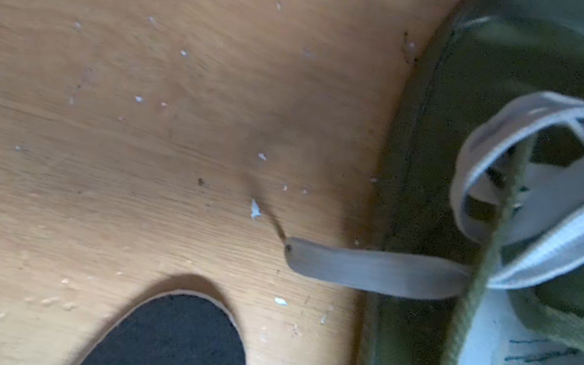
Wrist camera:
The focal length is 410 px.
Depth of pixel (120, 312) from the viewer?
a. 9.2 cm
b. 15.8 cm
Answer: b
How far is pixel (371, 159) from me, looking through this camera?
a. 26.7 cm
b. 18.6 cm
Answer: b
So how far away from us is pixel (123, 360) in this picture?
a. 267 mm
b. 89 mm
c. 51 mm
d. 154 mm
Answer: d
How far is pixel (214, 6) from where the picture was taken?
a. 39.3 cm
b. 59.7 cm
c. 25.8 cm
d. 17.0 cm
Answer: d
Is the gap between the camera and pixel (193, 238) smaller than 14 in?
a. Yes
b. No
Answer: a
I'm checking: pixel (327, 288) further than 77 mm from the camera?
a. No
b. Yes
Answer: b
